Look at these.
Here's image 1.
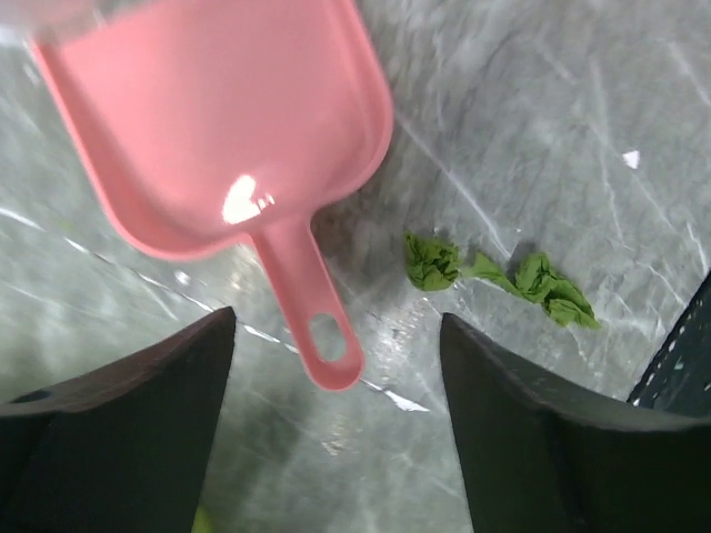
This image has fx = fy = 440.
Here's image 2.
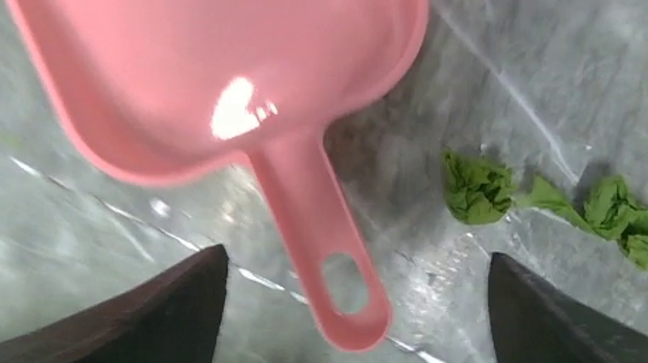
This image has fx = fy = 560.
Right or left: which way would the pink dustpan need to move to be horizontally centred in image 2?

right

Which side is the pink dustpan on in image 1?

left

